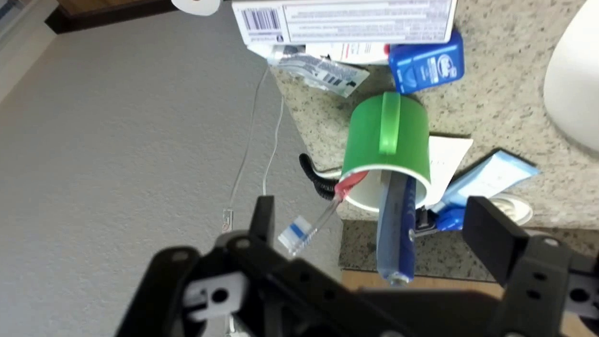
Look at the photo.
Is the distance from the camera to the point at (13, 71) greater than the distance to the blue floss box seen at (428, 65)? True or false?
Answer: True.
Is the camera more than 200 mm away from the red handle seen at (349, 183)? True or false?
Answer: True.
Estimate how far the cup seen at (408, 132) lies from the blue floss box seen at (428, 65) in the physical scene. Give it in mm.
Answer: About 51 mm.
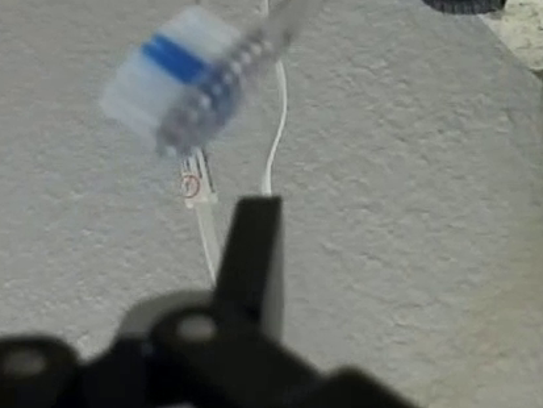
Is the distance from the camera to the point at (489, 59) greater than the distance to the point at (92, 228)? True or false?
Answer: False.
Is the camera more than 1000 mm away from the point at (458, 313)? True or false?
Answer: False.
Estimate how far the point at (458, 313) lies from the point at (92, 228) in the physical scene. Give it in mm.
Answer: About 275 mm.
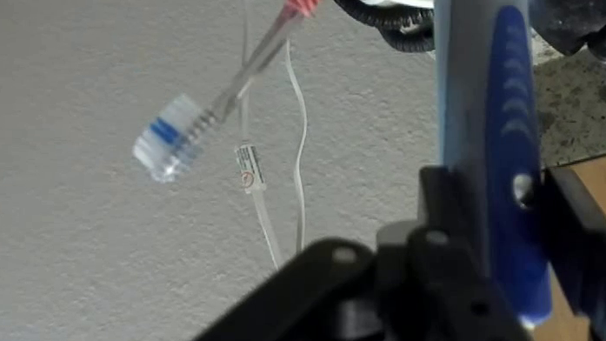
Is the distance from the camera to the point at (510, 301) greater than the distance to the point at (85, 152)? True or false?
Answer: False.
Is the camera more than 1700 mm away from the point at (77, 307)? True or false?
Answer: False.
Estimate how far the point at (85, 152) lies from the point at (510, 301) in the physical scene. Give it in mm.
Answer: About 714 mm.
